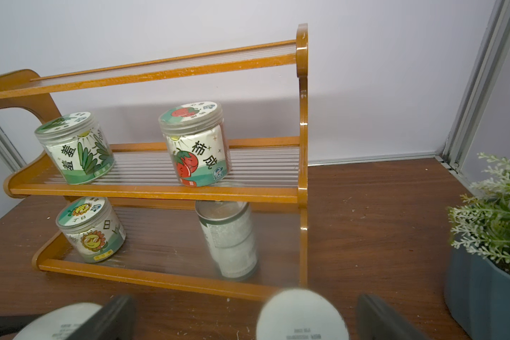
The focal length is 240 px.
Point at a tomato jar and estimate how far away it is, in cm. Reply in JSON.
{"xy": [192, 129], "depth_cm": 28.8}
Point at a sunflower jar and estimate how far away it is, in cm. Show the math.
Position in the image: (87, 221)
Edge pixels: (74, 201), (112, 254)
Size in the image = sqrt((112 - 74)**2 + (254 - 201)**2) = 65 px
Actual size ~ 11.3 cm
Depth = focal length * actual size / size in the image = 240 * 11.3 / 65 = 41.7 cm
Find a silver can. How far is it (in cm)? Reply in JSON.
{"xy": [225, 218], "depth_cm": 30.7}
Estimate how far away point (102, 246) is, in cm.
43.2
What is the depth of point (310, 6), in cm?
45.2
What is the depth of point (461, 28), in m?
0.44
